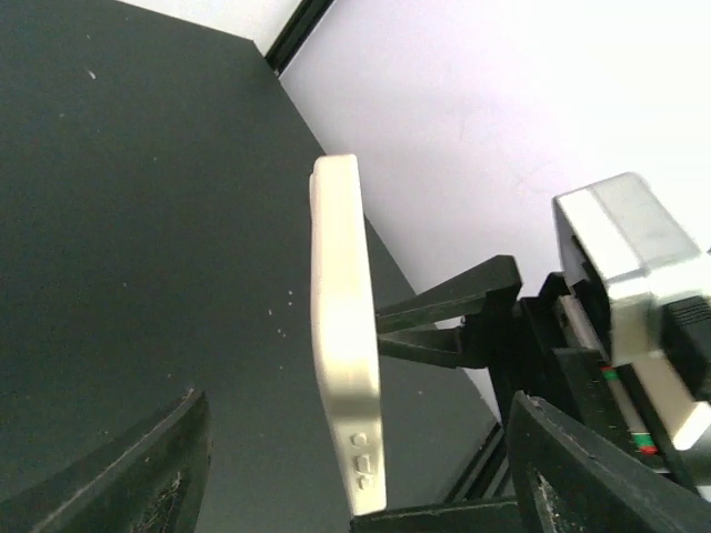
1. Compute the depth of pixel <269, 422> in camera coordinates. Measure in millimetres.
376mm.
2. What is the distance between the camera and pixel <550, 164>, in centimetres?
Estimated at 56.4cm.
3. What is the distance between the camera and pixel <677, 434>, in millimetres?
Close to 143mm.
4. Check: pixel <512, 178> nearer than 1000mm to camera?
yes
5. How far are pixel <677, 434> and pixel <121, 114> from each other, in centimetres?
It comes to 51.1cm.
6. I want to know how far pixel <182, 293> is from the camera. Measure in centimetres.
Around 38.7cm.
